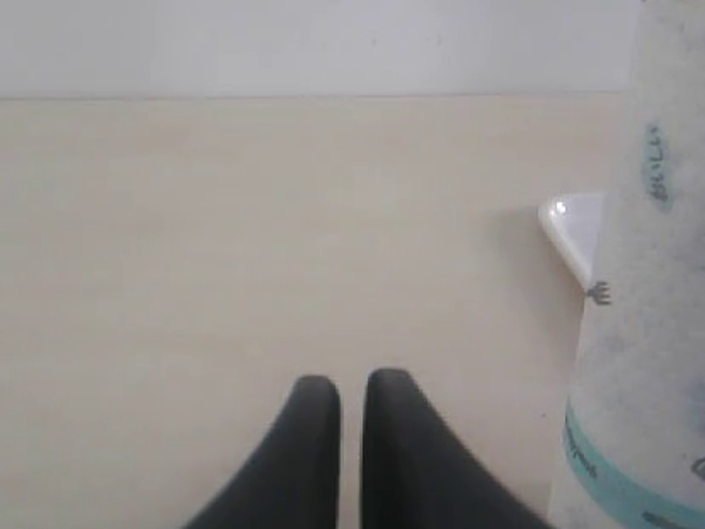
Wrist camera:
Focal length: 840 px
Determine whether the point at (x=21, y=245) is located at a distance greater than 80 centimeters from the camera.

no

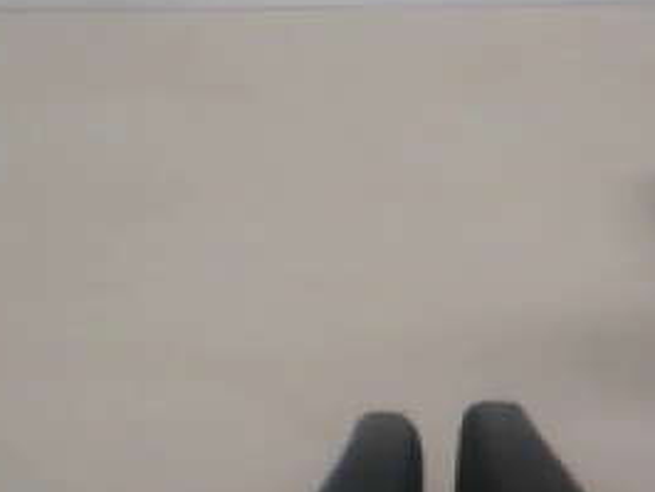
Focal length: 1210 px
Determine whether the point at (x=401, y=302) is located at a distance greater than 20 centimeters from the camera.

yes

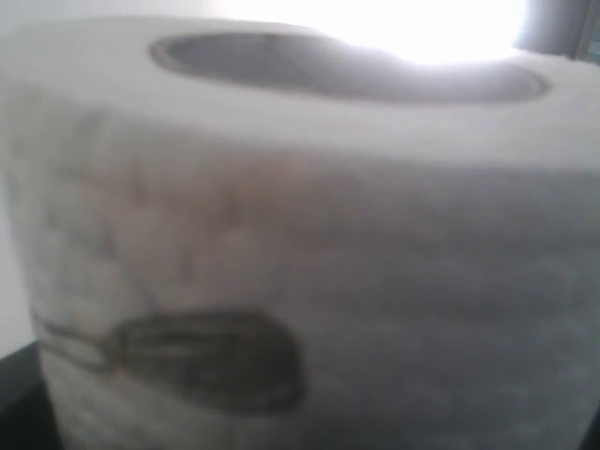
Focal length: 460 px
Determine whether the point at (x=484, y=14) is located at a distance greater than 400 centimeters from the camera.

no

